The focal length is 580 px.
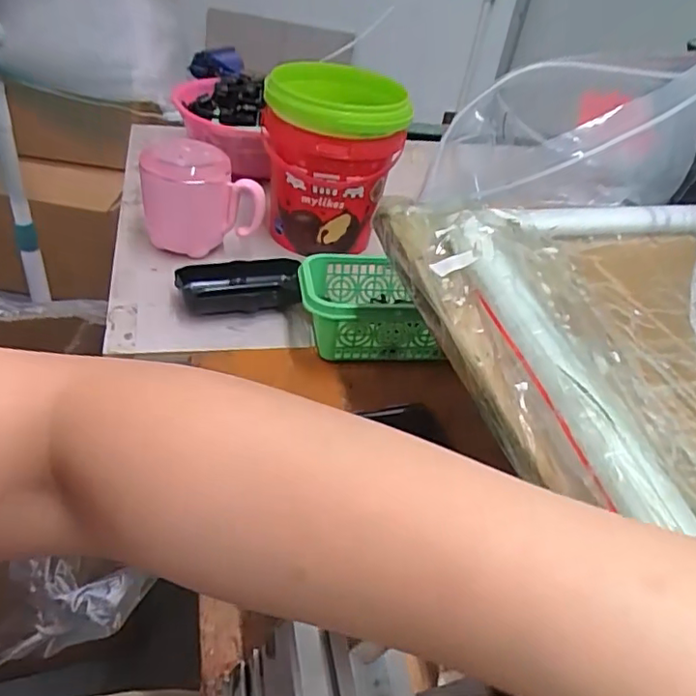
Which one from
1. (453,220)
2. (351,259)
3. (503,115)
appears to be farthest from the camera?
(503,115)

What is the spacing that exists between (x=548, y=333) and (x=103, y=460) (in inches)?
7.57

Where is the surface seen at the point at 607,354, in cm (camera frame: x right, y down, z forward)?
(12.3, 0.3, 27.7)

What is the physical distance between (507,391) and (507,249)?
10.7cm

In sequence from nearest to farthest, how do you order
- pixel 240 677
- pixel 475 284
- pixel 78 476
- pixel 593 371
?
pixel 78 476 → pixel 240 677 → pixel 593 371 → pixel 475 284

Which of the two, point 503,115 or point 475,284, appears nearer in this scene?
point 475,284

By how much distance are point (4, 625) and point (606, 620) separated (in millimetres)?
685

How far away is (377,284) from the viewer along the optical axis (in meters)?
0.507

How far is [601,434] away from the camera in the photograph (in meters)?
0.216

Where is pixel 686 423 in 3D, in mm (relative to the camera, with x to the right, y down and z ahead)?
(146, 33, 251)

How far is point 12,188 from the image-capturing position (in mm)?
1011

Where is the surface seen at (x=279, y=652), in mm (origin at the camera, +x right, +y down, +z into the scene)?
(-24, 105, 201)

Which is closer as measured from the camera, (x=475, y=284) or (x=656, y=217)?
(x=475, y=284)

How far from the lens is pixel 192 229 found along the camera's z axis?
21.25 inches

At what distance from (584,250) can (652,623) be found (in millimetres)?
290

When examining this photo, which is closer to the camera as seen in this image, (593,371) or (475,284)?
(593,371)

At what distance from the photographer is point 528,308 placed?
0.930 ft

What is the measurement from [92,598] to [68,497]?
1.651 ft

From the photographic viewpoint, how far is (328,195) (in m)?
0.534

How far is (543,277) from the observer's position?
0.314 metres

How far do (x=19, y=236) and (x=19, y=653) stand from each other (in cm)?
75.9

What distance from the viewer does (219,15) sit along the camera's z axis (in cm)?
176.6

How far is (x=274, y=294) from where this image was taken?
509 mm
